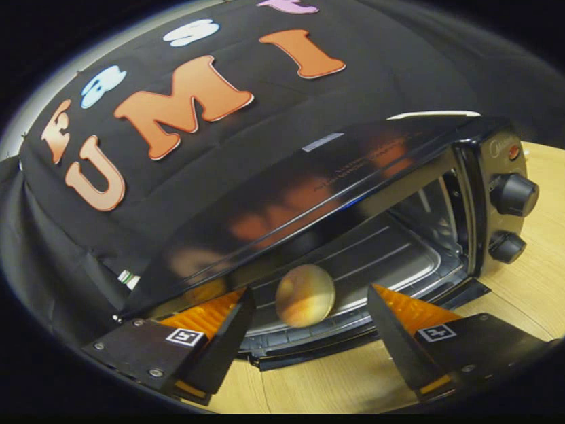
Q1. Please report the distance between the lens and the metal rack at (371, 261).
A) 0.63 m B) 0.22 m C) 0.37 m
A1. B) 0.22 m

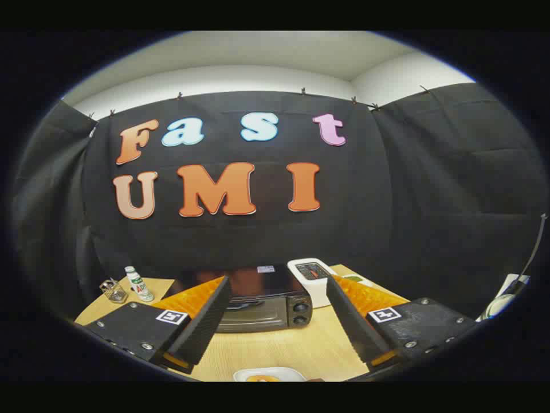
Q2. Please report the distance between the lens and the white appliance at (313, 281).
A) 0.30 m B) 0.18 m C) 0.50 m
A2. C) 0.50 m

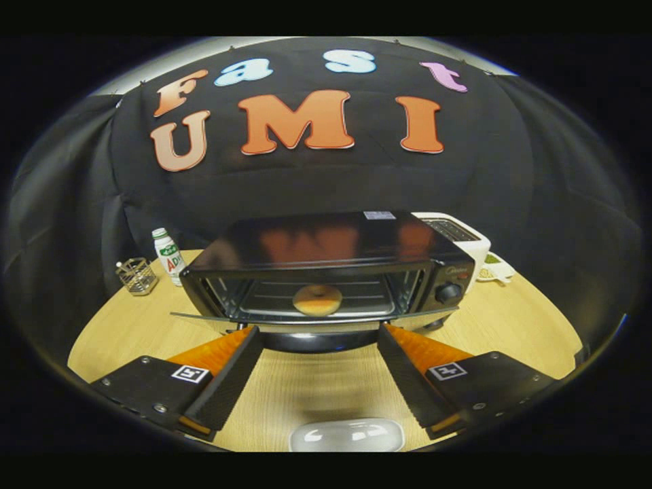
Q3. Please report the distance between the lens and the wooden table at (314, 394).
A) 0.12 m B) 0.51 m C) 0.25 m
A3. C) 0.25 m

